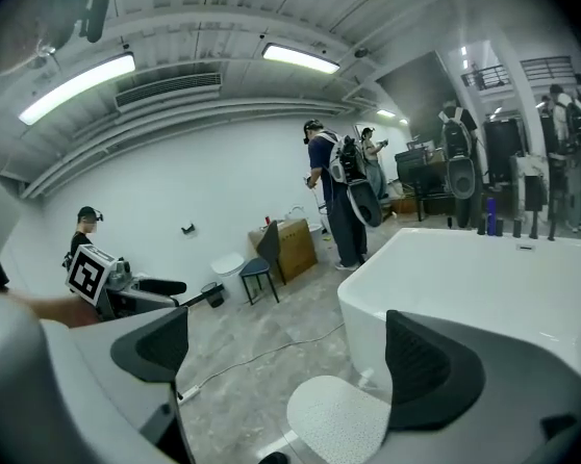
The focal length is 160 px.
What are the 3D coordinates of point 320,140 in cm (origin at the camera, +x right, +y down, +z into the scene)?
(27.6, -83.4, 133.6)

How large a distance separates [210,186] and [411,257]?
241.6cm

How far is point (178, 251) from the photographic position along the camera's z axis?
1901 millimetres

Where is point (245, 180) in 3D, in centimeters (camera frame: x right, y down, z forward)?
(-71.1, -82.0, 238.9)

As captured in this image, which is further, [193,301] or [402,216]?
[402,216]

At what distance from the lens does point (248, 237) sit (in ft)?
7.973

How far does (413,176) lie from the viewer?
6.651 ft

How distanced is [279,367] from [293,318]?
1.518ft

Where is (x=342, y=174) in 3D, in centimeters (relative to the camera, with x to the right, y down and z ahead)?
(45.2, -50.6, 131.8)

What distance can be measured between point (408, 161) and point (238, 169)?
2974 mm

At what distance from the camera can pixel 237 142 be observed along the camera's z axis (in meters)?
2.306

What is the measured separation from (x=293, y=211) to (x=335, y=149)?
1389 mm

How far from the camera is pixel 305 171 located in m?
2.983

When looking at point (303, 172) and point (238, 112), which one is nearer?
point (238, 112)

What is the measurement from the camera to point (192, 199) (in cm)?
199.3

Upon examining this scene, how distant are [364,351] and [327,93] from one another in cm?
406.6

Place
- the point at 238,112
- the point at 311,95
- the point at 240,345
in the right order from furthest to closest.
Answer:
1. the point at 311,95
2. the point at 238,112
3. the point at 240,345

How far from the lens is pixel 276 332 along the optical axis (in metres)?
1.166

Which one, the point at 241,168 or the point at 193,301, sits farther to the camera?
the point at 241,168

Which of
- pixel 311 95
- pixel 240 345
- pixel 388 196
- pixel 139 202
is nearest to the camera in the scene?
pixel 240 345

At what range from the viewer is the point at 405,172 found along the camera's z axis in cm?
250.5

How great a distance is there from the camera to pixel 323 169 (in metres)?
1.420

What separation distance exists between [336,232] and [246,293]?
3.933ft
